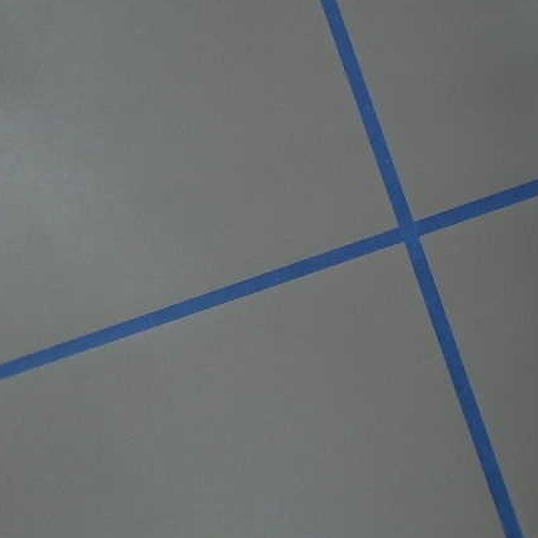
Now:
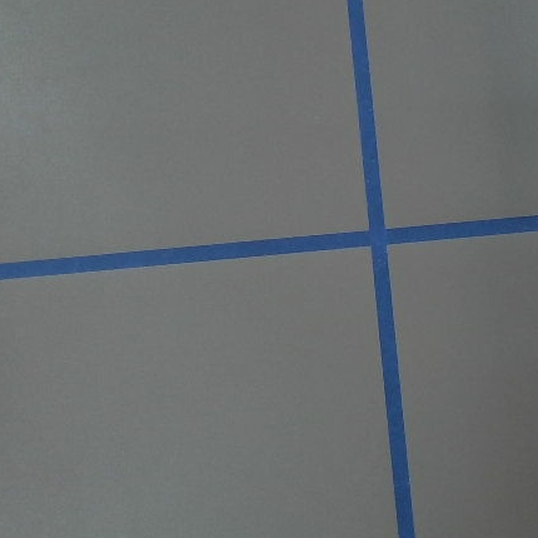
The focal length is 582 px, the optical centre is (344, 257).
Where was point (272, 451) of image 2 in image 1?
[357, 456]
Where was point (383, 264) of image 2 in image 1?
[420, 256]
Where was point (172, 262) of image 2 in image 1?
[225, 300]
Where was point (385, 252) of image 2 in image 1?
[420, 243]
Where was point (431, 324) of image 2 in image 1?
[480, 302]
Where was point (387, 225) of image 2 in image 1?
[415, 218]
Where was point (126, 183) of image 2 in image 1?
[169, 238]
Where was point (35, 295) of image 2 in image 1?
[114, 359]
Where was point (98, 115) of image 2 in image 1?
[130, 184]
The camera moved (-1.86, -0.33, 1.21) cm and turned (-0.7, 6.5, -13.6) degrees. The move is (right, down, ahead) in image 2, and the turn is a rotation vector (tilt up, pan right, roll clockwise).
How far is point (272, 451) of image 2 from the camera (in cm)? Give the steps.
In image 1: (357, 456)
Lens distortion: small
Without the rotation = (357, 456) rotated by (0.7, -6.5, 13.6) degrees = (245, 439)
Parallax in x = 245 − 272 = -27 px
Pixels from centre = 245 − 344 = -99 px
Depth = (focal length × move right − pixels from centre × move ahead) ÷ parallax = (582 × (-1.86) − (-99) × 1.21) ÷ (-27) = (-1082.52 − (-119.79)) ÷ (-27) = -962.73 ÷ (-27) = 35.7 cm
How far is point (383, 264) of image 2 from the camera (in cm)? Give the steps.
In image 1: (420, 256)
Lens distortion: small
Without the rotation = (420, 256) rotated by (0.7, -6.5, 13.6) degrees = (353, 259)
Parallax in x = 353 − 383 = -30 px
Pixels from centre = 353 − 344 = 9 px
Depth = (focal length × move right − pixels from centre × move ahead) ÷ parallax = (582 × (-1.86) − 9 × 1.21) ÷ (-30) = (-1082.52 − 10.89) ÷ (-30) = -1093.41 ÷ (-30) = 36.4 cm
